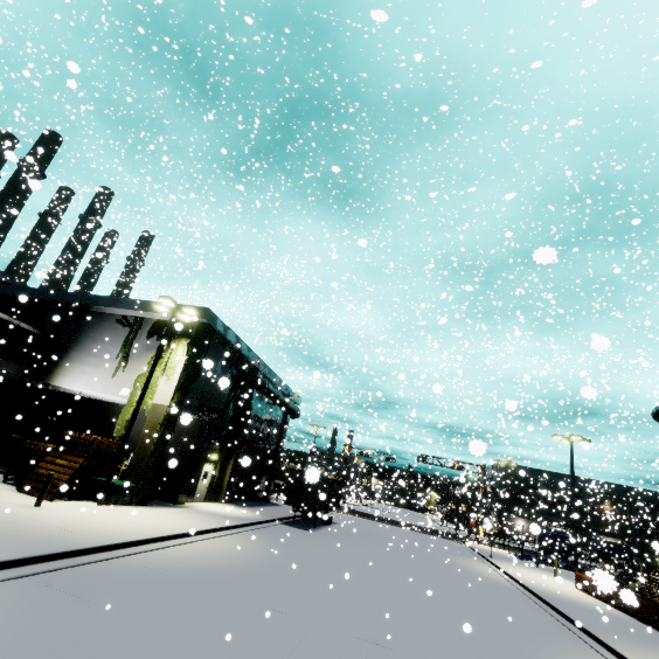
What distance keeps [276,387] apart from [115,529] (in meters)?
21.9

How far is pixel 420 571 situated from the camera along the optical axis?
64.7ft

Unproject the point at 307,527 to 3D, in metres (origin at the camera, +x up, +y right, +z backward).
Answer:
(-14.35, -1.63, -26.98)

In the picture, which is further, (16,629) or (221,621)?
(221,621)

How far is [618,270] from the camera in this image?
964 centimetres

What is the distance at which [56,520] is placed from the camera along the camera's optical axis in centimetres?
1226

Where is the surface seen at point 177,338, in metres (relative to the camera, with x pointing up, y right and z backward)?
(-0.58, -8.80, -21.27)

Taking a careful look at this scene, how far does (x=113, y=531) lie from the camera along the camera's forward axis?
12.6 metres

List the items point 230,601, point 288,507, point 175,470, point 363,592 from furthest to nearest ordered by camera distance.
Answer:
point 288,507 > point 175,470 > point 363,592 > point 230,601

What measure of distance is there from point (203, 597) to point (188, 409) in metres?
13.4

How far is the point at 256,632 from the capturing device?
26.6ft

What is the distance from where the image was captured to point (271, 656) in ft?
23.8

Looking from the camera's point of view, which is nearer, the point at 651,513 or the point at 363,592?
the point at 363,592

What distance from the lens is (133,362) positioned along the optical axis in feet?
71.5

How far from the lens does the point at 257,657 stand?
709 cm

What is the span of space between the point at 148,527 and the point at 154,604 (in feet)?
22.7

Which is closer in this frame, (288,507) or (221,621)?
(221,621)

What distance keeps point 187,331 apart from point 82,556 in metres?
12.9

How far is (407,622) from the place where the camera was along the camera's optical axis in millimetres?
11164

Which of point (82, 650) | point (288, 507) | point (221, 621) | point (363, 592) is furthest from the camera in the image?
point (288, 507)

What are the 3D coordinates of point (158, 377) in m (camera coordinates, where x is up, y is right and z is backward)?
(-2.83, -9.77, -21.03)

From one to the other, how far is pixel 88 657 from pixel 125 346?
18999mm

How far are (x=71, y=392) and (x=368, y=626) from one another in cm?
2392
